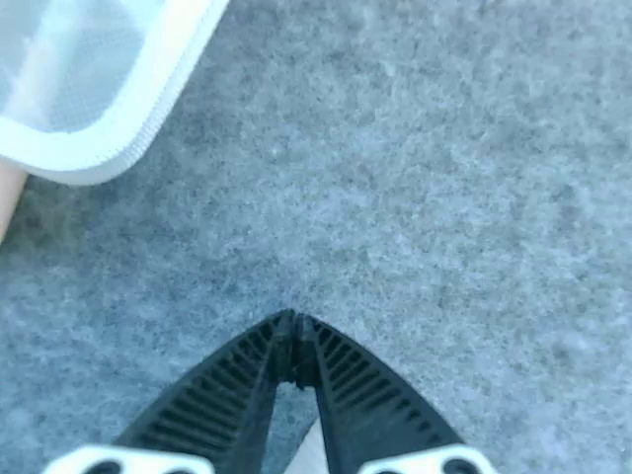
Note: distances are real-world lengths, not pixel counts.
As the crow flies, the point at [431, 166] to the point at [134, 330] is 4.1 in.
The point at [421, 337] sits 5.3 in from the camera.
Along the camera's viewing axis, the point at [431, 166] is 5.6 in out.
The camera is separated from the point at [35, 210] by 5.5 in.
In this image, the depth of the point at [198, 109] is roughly 5.8 in.
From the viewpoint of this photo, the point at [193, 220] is 5.5 in away.
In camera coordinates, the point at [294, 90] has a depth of 5.8 in.
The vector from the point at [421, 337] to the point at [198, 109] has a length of 4.0 in.
